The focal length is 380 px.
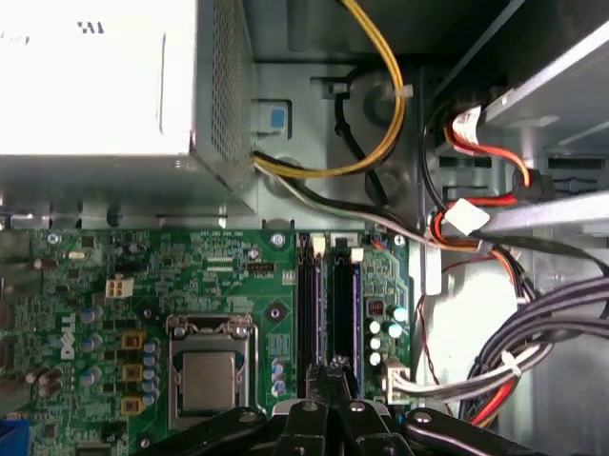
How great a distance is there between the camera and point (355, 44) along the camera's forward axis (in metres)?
0.221

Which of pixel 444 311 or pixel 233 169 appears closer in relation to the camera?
pixel 233 169

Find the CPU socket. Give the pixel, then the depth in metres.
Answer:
[208, 375], 0.215 metres

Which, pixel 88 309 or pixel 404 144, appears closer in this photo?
pixel 88 309

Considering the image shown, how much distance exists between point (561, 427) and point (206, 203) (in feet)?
0.874

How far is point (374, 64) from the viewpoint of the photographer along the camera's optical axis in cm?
24.5

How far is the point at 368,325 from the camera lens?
0.709ft

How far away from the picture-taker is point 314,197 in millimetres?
221

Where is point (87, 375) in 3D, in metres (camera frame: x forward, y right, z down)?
(0.216, -0.127, 0.086)

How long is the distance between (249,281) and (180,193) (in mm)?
94

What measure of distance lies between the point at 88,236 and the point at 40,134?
156 millimetres

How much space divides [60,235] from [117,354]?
79 millimetres

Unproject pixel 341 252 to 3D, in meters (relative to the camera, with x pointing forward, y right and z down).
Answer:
(0.216, 0.021, 0.014)

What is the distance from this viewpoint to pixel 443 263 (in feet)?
0.797

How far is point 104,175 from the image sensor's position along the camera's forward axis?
0.362 ft

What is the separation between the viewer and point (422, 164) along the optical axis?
6.91 inches

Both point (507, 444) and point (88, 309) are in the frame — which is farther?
point (88, 309)

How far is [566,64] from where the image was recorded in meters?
0.124
